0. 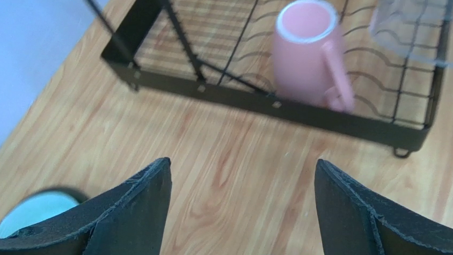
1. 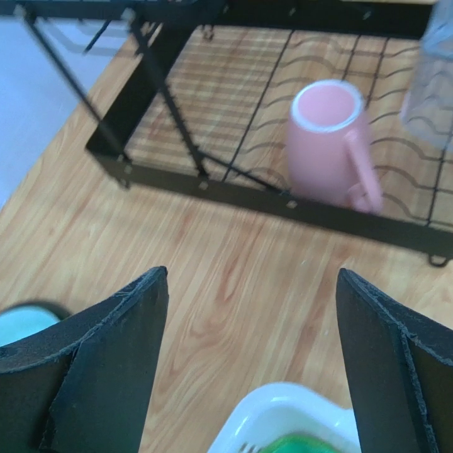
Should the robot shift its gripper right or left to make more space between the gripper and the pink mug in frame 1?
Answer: left
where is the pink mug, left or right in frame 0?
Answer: right
